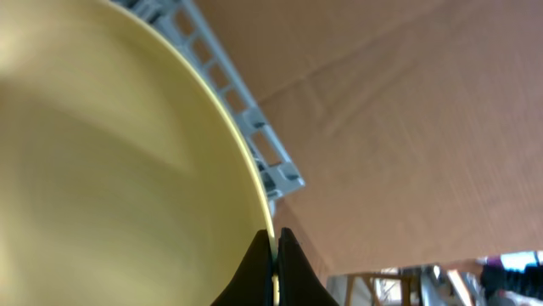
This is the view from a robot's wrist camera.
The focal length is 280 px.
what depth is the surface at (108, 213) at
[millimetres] 148
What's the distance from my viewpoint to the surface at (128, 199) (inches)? 5.7
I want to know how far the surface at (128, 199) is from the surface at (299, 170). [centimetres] 38.6
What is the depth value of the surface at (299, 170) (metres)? 0.507
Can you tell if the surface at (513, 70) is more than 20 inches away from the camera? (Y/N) N.
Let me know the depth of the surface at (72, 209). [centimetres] 15.0
